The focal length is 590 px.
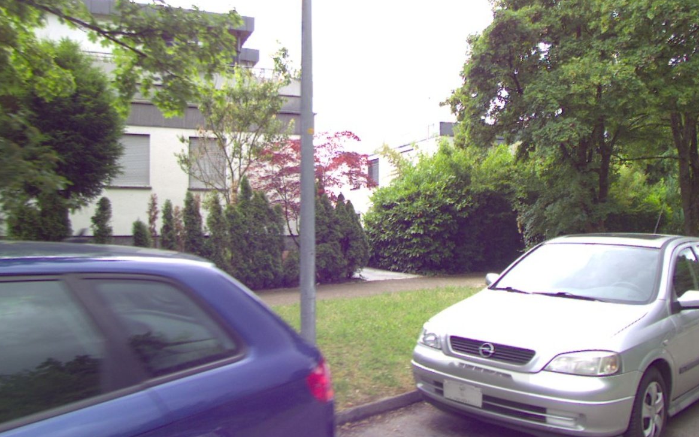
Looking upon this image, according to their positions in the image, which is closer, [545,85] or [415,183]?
[545,85]

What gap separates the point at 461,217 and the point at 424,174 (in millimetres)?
1605

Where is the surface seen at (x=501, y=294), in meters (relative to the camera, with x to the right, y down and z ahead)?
(1.24, 0.59, 4.95)

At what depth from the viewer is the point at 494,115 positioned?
15584 millimetres

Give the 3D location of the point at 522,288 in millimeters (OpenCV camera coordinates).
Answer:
(1447, 562, 5084)

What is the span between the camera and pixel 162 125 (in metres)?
17.0

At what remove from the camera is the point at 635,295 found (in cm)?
548

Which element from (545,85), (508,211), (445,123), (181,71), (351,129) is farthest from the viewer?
(445,123)

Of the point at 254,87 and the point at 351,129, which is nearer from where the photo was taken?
the point at 254,87

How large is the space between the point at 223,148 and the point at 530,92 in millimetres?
7497

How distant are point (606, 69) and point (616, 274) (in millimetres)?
6171

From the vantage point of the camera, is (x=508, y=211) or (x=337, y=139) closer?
(x=337, y=139)

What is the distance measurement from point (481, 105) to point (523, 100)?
88 centimetres

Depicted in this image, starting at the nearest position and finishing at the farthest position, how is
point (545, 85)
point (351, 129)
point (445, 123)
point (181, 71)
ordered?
1. point (181, 71)
2. point (545, 85)
3. point (351, 129)
4. point (445, 123)

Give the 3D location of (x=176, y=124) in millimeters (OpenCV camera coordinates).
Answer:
(-5054, -2634, 17124)

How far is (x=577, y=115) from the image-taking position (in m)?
11.5

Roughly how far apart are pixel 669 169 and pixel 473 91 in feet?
74.3

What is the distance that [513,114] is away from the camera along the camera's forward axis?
15.6 meters

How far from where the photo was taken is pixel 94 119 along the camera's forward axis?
32.6ft

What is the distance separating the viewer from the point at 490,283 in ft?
17.6

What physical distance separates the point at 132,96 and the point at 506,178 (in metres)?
12.3

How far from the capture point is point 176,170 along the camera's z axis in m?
17.2

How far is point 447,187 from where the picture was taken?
16.6 metres
